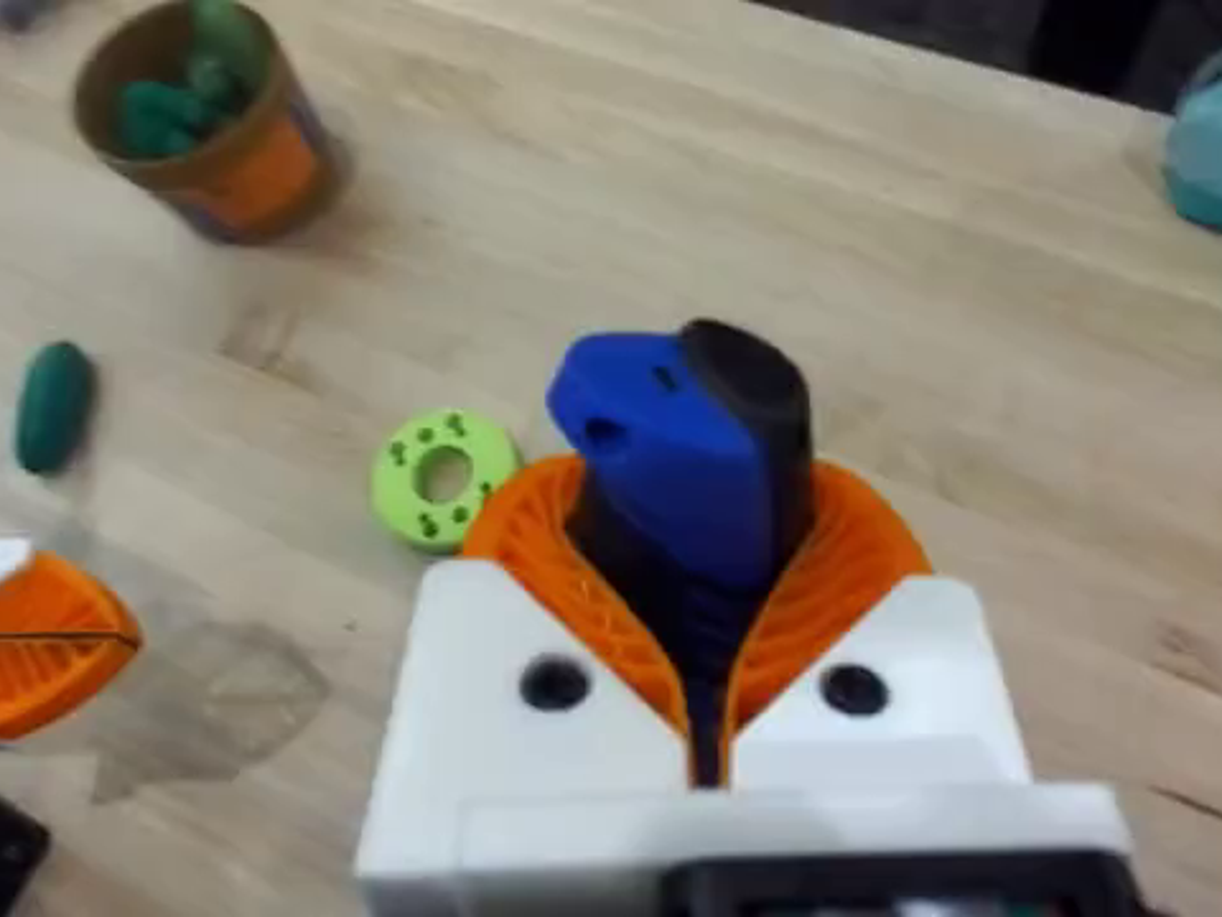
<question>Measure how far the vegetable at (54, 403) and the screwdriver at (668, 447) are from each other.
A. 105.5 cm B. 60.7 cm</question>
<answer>B</answer>
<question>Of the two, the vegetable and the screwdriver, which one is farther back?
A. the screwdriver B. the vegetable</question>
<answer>B</answer>
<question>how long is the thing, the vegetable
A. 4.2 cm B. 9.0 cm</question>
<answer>B</answer>
